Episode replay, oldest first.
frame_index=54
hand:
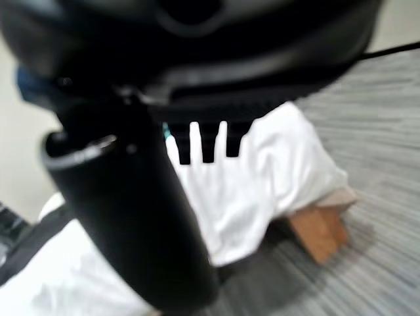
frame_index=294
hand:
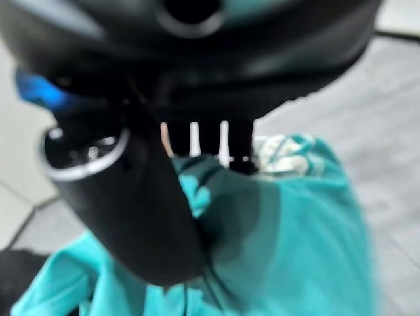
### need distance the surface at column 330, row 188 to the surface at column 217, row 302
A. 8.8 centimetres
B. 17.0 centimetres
A.

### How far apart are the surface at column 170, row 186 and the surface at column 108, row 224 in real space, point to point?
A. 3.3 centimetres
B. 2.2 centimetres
B.

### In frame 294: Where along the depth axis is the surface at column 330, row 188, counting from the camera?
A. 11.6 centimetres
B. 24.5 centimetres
A.

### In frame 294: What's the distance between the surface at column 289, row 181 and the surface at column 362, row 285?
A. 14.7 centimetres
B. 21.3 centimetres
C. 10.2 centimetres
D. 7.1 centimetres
D.

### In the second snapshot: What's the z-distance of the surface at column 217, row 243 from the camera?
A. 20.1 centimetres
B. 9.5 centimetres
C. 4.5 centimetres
B.

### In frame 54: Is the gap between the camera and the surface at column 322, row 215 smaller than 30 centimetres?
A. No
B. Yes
A.

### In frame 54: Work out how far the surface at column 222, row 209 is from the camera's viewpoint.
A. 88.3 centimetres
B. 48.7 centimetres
B.

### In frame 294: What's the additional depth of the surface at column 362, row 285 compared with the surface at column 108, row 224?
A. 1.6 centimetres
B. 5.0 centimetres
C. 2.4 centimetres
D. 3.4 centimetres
B.

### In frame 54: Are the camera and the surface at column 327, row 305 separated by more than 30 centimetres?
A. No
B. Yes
B.

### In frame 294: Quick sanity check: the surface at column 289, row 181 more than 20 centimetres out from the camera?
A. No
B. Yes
A.

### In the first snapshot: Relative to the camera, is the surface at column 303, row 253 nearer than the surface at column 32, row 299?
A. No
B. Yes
A.

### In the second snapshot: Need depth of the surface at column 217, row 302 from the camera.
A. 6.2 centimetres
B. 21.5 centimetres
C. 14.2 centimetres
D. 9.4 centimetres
D.

